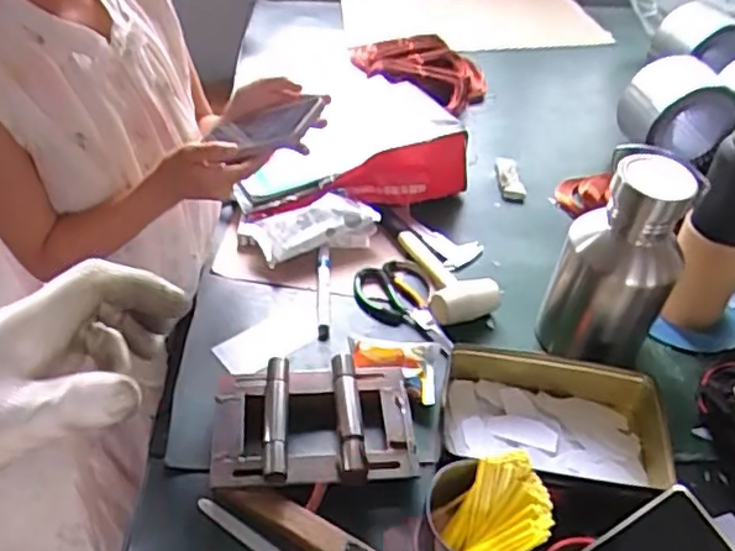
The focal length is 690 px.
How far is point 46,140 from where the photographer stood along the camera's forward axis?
0.673 m

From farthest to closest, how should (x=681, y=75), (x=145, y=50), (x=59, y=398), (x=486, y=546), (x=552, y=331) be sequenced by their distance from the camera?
(x=681, y=75) → (x=552, y=331) → (x=145, y=50) → (x=486, y=546) → (x=59, y=398)

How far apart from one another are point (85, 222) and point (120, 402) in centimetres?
47.9

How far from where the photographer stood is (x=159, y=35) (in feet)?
2.502

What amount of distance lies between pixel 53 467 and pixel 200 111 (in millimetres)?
986

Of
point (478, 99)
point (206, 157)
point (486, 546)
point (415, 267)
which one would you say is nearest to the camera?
point (486, 546)

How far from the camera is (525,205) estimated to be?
1.079 meters

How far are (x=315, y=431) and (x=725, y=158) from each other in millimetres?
535

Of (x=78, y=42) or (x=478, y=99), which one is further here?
(x=478, y=99)

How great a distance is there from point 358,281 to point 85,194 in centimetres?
35.1

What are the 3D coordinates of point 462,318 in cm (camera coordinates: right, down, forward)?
(11.9, 5.3, 86.1)

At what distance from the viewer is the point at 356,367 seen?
0.765 meters

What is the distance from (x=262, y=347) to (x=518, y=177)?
536 mm

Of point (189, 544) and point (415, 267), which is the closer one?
point (189, 544)

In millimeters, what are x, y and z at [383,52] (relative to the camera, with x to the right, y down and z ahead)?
(32, -439, 1360)

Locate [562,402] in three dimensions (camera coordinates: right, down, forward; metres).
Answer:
(0.220, 0.142, 0.777)

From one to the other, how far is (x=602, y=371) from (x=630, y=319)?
0.075 m

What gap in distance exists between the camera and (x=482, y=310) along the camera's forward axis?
2.850 feet

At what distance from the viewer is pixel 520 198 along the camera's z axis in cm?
109.0

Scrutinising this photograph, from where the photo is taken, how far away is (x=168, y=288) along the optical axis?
355 mm

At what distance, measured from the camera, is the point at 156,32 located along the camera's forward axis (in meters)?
0.752

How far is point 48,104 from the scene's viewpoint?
654mm

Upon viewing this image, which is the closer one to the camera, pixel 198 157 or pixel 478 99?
pixel 198 157
